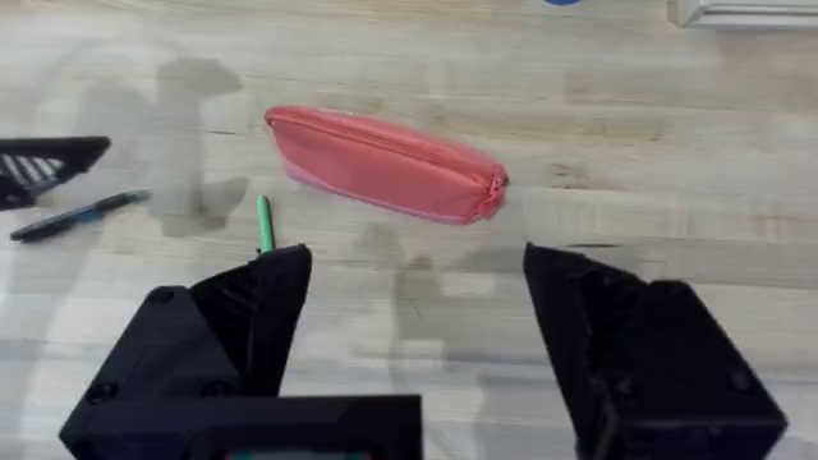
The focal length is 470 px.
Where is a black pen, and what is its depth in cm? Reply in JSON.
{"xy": [77, 214], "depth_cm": 49.2}
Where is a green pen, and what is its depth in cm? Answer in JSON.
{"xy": [266, 220], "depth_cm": 48.3}
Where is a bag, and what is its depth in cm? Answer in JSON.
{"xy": [382, 162], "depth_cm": 40.8}
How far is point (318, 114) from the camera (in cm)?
40.8
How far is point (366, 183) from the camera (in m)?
0.43
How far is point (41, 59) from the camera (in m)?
0.52
